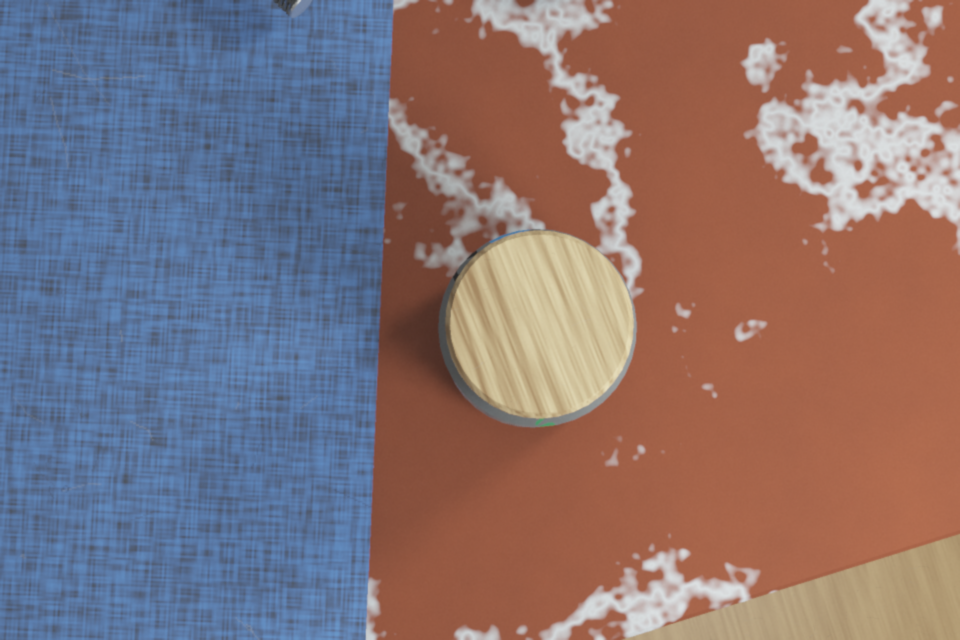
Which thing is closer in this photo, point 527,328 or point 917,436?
point 527,328

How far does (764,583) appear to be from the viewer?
638 mm

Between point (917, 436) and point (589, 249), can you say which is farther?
point (917, 436)

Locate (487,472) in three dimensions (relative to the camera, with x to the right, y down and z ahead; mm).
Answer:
(3, 69, 642)

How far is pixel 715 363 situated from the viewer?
646 mm

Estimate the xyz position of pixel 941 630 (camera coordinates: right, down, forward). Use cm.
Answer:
(45.0, 30.3, 138.4)

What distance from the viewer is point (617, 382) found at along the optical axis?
56.7 centimetres

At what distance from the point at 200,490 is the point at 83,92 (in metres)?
0.191

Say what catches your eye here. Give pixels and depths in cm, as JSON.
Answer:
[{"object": "jar", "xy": [537, 328], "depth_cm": 54.9}]

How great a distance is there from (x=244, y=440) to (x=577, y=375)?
0.176 meters

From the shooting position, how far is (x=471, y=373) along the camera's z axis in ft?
1.797

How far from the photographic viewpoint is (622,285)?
1.809ft

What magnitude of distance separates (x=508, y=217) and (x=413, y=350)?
7.5 centimetres

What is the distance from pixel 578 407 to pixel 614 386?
0.025 metres

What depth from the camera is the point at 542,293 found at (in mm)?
550

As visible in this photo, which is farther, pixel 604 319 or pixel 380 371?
pixel 380 371

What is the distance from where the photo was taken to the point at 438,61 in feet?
2.155

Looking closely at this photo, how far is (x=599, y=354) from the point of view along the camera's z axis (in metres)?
0.548
